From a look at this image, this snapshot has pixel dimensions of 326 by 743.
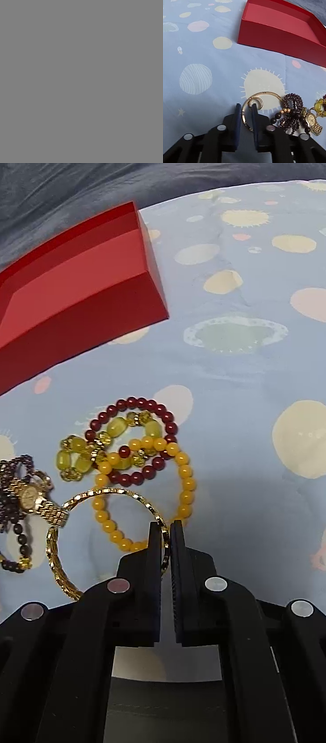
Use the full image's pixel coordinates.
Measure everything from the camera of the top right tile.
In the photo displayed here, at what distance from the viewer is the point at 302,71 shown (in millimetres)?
179

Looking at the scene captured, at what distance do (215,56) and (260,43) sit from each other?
78 millimetres

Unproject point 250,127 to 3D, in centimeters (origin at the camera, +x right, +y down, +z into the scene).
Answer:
(0.7, 5.2, 11.7)

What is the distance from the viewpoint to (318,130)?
12.1 centimetres

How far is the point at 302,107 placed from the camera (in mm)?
131

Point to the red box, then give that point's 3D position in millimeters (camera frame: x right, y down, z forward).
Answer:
[281,37], at (60, -70, 159)

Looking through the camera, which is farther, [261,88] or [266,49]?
[266,49]

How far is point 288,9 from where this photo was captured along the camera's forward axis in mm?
300

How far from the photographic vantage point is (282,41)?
0.547 feet

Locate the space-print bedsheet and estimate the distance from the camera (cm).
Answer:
[177, 55], 14.8 cm

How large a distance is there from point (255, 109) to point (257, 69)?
67 millimetres

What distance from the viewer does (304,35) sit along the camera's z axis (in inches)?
10.22

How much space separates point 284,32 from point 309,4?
42.02 inches

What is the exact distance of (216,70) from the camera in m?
0.148

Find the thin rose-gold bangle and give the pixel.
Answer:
(264, 94)

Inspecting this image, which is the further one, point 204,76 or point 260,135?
point 204,76

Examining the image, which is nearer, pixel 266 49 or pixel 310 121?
pixel 310 121

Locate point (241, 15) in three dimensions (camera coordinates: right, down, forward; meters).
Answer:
(-0.009, -0.166, 0.244)

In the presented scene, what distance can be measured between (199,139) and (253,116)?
5.4 centimetres

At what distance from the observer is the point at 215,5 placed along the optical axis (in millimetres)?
264
